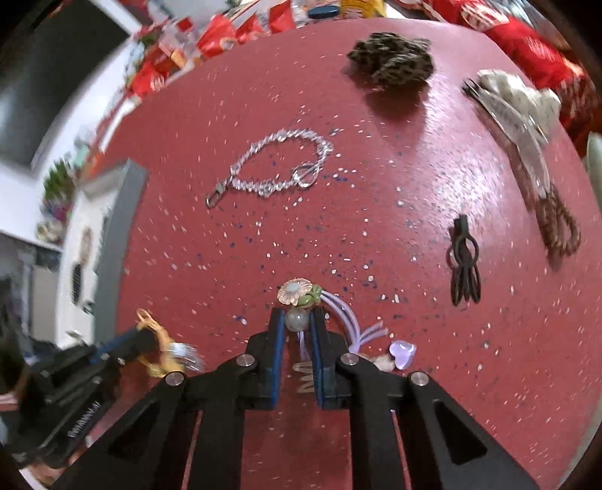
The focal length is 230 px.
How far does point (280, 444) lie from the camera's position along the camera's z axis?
0.121 m

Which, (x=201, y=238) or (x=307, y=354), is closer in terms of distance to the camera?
(x=307, y=354)

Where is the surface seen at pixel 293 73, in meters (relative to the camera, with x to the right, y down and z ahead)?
(-0.001, -0.200, 0.194)

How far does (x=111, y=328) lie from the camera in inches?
7.42

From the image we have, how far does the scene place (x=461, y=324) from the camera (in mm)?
107

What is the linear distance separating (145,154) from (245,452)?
13.96 inches

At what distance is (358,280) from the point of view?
0.436ft

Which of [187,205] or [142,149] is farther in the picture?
[142,149]

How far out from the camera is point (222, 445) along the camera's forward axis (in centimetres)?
3.9

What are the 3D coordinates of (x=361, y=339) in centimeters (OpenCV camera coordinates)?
(3.9, 4.8, 12.5)

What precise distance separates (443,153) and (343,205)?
0.292 ft

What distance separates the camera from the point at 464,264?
11.2cm

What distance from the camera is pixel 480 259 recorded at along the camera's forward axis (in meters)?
0.111

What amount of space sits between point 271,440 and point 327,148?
0.708 ft

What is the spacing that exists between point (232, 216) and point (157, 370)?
0.147 metres

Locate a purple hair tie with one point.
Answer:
(340, 307)

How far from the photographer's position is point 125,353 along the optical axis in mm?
128

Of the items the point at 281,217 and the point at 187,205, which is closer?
the point at 281,217

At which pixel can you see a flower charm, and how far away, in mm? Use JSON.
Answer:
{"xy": [295, 292], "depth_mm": 130}
